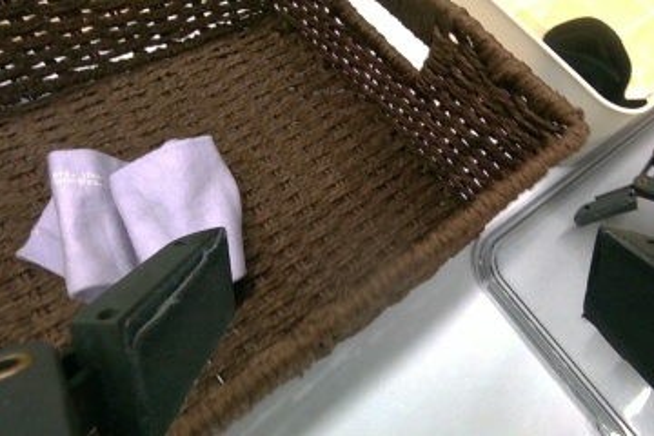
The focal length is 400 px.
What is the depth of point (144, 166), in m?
0.206
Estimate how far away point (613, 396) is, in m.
0.244
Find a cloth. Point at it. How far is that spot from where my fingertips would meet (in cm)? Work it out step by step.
Where the fingertips would meet: at (404, 244), depth ≈ 11.4 cm
Cloth: at (140, 208), depth ≈ 20.4 cm
Ahead = object depth − fingertip depth = 20.4 − 11.4 = 9.0 cm
Right of the fingertips ≈ -12.9 cm
Down from the fingertips ≈ -1.3 cm
Straight-line distance = √(ahead² + right² + down²) = √(9.0² + (-12.9)² + (-1.3)²) = 15.8 cm
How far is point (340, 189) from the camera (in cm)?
26.8
